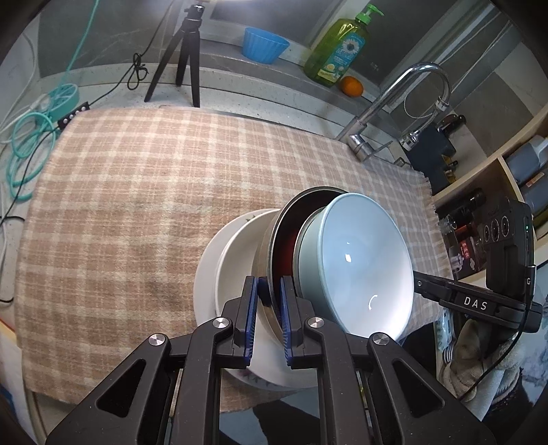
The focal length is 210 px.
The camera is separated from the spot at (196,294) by 170 mm.
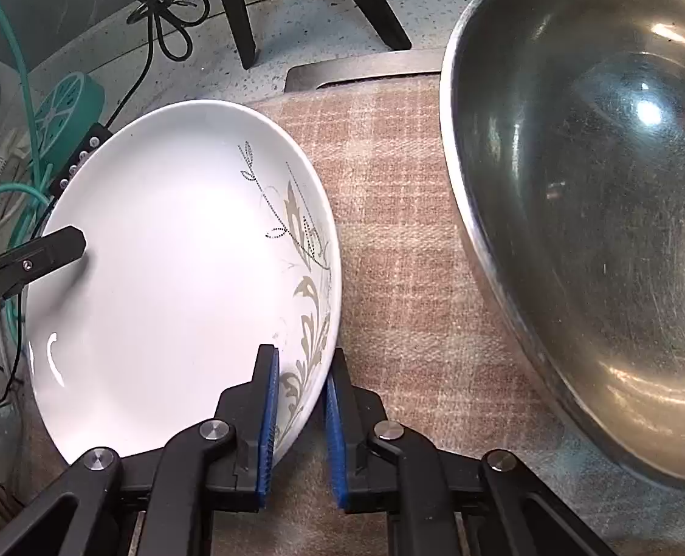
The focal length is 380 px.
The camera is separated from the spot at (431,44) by 192 mm.
